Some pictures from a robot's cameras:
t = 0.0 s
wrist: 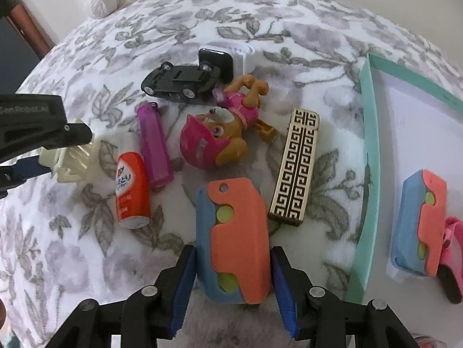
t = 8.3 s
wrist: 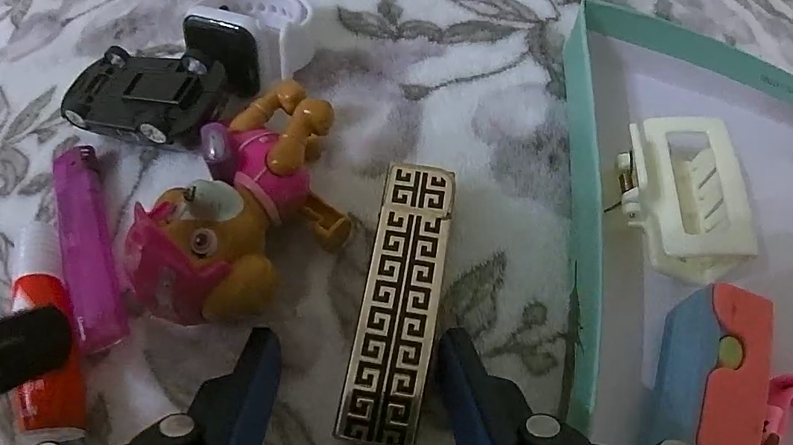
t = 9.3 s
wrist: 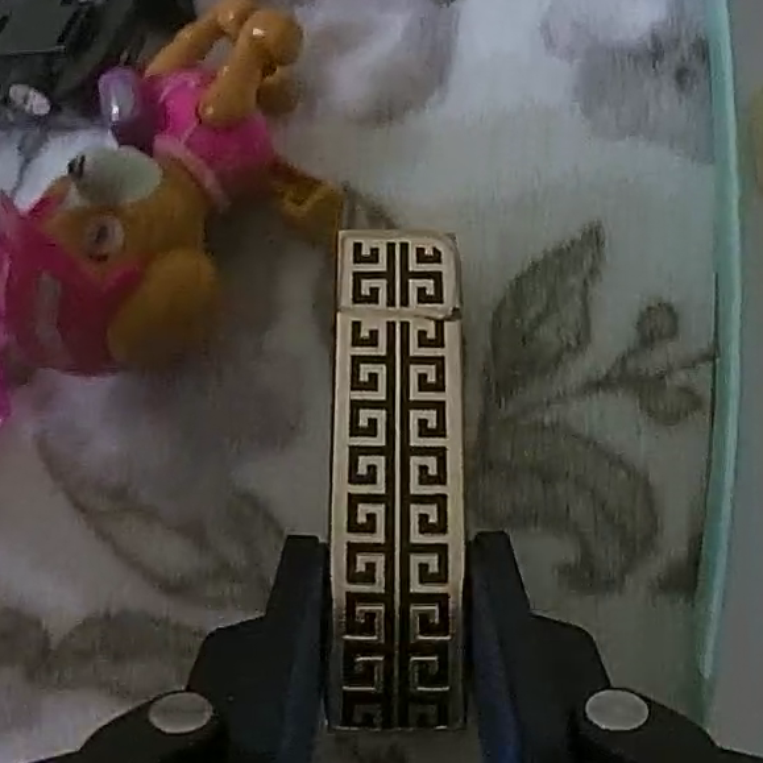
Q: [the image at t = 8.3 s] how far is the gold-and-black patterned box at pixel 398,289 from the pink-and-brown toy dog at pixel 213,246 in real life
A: 1.9 in
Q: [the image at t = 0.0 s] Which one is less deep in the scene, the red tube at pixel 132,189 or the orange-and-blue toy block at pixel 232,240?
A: the orange-and-blue toy block
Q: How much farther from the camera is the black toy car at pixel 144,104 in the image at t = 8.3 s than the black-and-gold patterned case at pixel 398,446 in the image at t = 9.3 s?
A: 0.9 in
